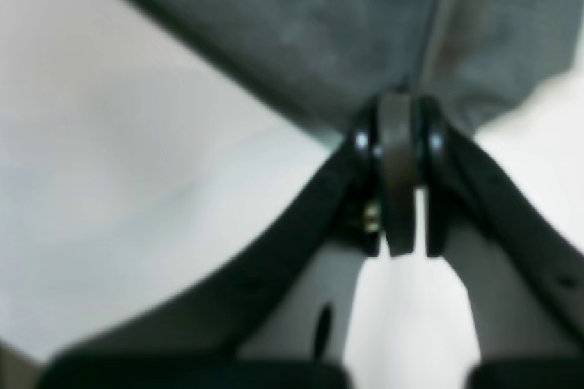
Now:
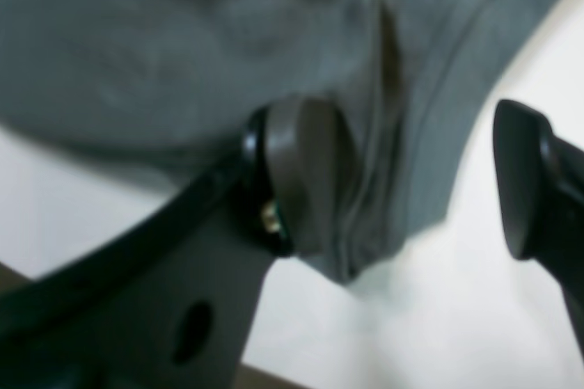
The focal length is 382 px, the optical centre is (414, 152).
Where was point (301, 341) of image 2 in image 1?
[17, 278]
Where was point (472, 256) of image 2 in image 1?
[267, 176]
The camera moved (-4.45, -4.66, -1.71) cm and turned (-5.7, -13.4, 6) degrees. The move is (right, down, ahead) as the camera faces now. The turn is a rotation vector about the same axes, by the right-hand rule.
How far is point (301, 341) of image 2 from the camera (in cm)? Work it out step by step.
Same point in image 1: (17, 278)
Lens distortion: too large to triangulate
Depth ~ 17.6 cm
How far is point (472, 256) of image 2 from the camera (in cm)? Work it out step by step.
Same point in image 1: (267, 176)
Lens distortion: small
With the camera's turn undone = (267, 176) rotated by (5.7, 13.4, -6) degrees = (364, 147)
Disparity in y = 147 - 256 = -109 px
Pixels from centre = 147 - 152 = -5 px
Depth = (focal length * move down - pixels from centre * move ahead) / disparity = (382 * (-4.66) - (-5) * (-1.71)) / (-109) = (-1780.12 - 8.55) / (-109) = -1788.67 / (-109) = 16.4 cm
